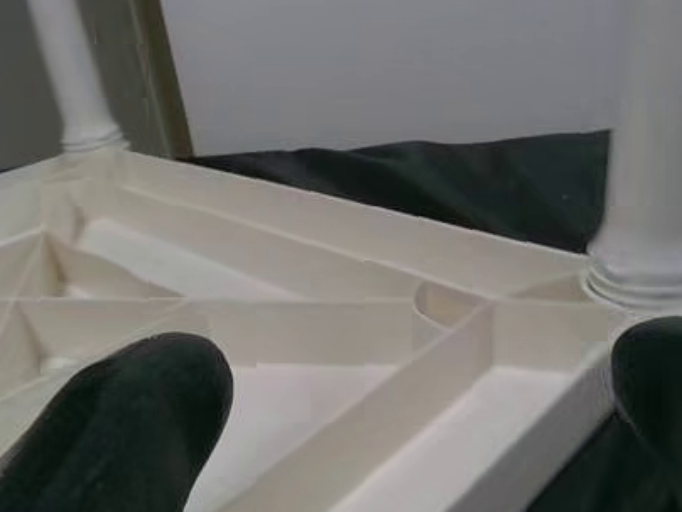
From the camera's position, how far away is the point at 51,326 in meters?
0.271

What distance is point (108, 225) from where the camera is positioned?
1.333 feet

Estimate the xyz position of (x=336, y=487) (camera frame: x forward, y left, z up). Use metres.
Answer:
(0.179, 0.001, -0.061)

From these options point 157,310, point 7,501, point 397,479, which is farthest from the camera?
point 157,310

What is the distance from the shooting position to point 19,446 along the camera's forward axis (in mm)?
68

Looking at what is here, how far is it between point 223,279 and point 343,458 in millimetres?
162

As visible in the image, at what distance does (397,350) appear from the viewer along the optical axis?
237 mm

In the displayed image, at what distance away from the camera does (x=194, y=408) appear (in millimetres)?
88

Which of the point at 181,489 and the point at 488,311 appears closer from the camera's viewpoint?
the point at 181,489

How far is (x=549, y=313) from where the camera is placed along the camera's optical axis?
0.217m

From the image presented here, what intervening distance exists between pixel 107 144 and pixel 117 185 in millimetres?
91

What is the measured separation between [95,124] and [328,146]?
0.175 metres

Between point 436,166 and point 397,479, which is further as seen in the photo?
point 436,166

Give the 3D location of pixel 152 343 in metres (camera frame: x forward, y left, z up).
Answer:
(0.089, 0.024, -0.011)

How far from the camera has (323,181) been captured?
1.468 ft

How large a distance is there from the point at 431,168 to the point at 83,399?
38.9 centimetres

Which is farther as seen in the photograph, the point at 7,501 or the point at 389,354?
the point at 389,354

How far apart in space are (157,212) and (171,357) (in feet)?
1.025

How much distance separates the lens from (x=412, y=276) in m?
0.271

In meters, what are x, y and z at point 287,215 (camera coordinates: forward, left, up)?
(0.326, 0.025, 0.019)

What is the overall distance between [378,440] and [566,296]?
9.3 centimetres

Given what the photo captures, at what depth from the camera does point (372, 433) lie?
0.192 m

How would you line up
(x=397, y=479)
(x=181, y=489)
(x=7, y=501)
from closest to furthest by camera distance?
(x=7, y=501) → (x=181, y=489) → (x=397, y=479)
